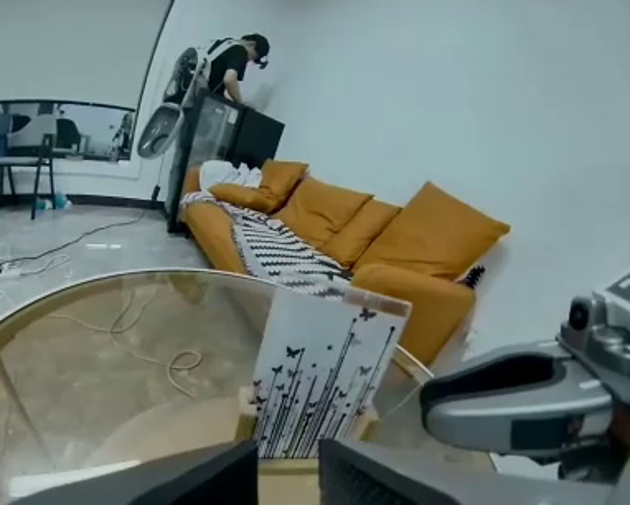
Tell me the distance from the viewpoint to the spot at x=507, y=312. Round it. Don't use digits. Seventy-six centimetres
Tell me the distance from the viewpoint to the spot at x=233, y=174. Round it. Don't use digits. One hundred sixty-four centimetres
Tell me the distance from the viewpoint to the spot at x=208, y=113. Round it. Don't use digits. One hundred fifty-three centimetres
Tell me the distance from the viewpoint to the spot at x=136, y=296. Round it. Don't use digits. Twenty-nine centimetres
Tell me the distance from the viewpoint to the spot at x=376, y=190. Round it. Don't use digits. One hundred twenty-five centimetres
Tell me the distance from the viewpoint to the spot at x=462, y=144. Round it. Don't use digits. Ninety-six centimetres
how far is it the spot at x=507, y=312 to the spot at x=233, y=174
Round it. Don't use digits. One hundred sixty-six centimetres
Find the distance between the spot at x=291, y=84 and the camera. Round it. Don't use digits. One hundred ninety-two centimetres
